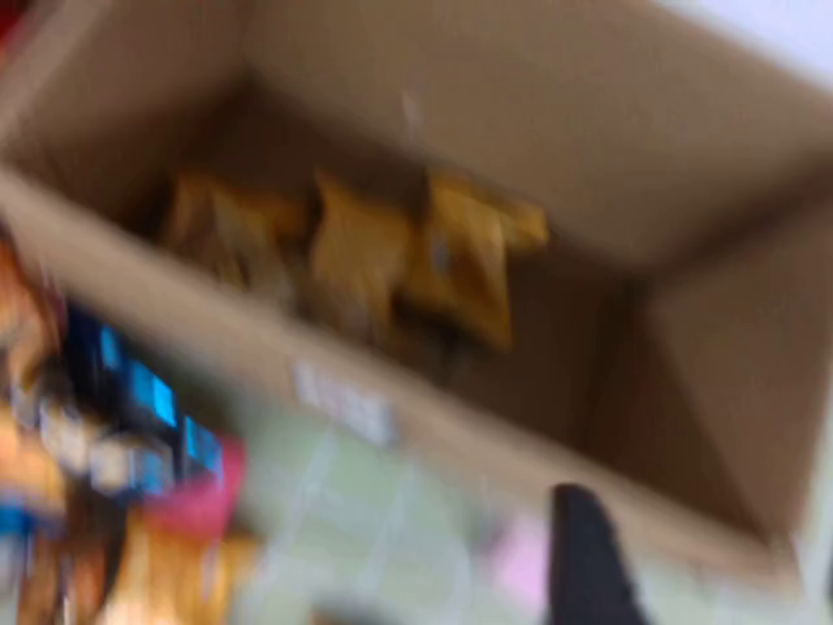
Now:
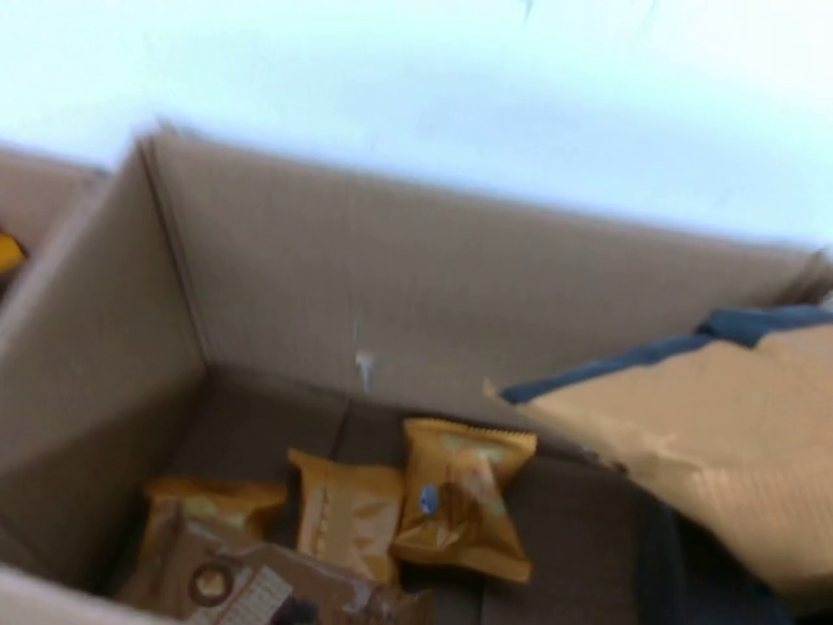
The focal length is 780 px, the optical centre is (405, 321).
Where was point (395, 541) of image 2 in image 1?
[400, 280]
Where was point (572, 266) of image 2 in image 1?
[653, 64]
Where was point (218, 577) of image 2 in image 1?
[238, 274]
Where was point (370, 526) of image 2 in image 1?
[381, 265]
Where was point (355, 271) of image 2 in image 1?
[432, 10]
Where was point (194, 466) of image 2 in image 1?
[222, 167]
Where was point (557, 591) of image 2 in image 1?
[527, 360]
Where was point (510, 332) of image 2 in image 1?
[565, 116]
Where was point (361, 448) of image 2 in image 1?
[382, 191]
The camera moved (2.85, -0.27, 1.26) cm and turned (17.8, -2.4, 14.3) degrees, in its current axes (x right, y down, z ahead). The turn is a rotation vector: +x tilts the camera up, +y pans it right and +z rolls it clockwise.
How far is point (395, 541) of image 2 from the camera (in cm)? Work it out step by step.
Same point in image 1: (400, 280)
Lens distortion: small
With the camera's turn undone = (400, 280) rotated by (-17.8, 2.4, -14.3) degrees = (454, 523)
Shift in x = 454 - 395 = 59 px
Pixels from centre = 454 - 405 = 49 px
Depth = (focal length × move right - pixels from centre × move ahead) / shift = (780 × 2.85 - 49 × 1.26) / 59 = (2223 - 61.74) / 59 = 2161.26 / 59 = 36.6 cm
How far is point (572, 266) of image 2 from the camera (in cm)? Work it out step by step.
Same point in image 1: (653, 64)
Lens distortion: small
With the camera's turn undone = (653, 64) rotated by (-17.8, 2.4, -14.3) degrees = (634, 257)
Shift in x = 634 - 572 = 62 px
Pixels from centre = 634 - 405 = 229 px
Depth = (focal length × move right - pixels from centre × move ahead) / shift = (780 × 2.85 - 229 × 1.26) / 62 = (2223 - 288.54) / 62 = 1934.46 / 62 = 31.2 cm
